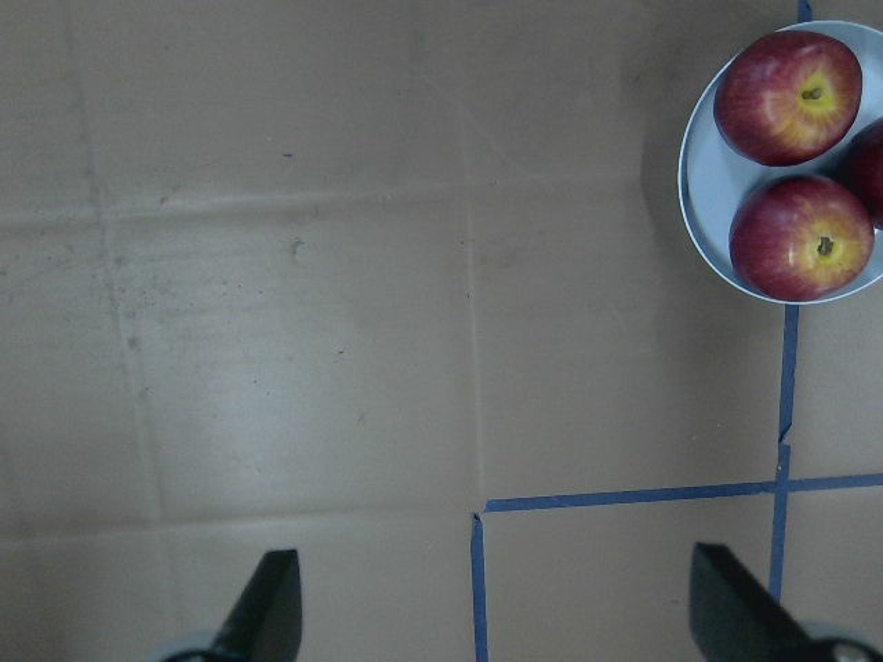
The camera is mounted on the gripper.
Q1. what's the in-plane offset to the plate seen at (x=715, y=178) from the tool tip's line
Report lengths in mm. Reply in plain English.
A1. 172 mm right and 136 mm up, then it's aligned.

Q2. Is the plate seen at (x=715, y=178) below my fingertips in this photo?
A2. No.

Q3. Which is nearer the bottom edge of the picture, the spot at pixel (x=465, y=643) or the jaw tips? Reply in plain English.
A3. The spot at pixel (x=465, y=643) is closer to the bottom edge than the jaw tips.

